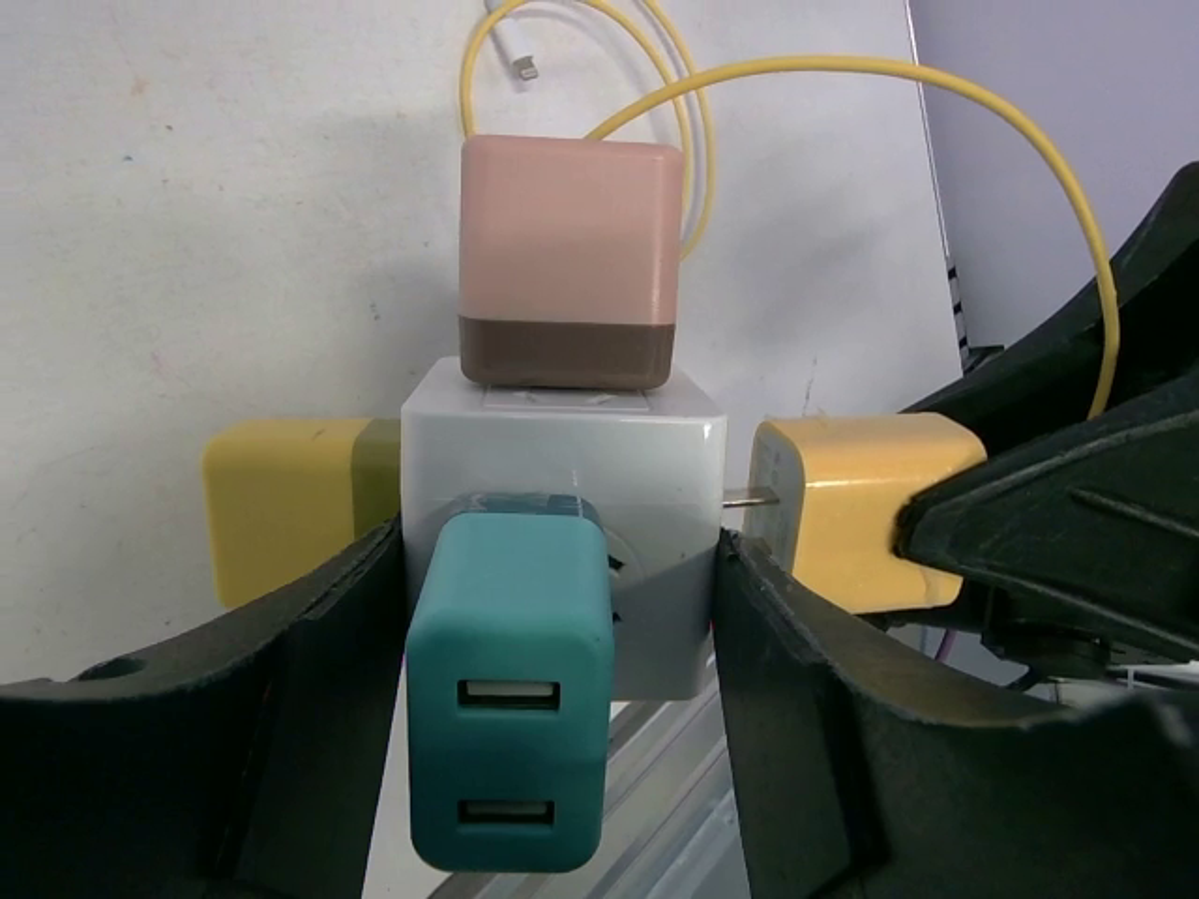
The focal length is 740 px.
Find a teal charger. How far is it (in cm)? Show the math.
Location: (510, 654)
Edges: (407, 684), (611, 684)
Apparent span = 611 - 407 = 204 px
Physical span ≈ 2.5 cm
Distance from the camera = focal length * physical span / apparent span = 740 * 2.5 / 204 = 9.1 cm
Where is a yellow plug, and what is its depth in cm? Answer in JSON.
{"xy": [843, 476], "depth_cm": 14.5}
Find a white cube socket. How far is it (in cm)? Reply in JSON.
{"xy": [639, 454], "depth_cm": 12.9}
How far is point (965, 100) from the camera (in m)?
0.566
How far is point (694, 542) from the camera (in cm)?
13.4
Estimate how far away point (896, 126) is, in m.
0.487
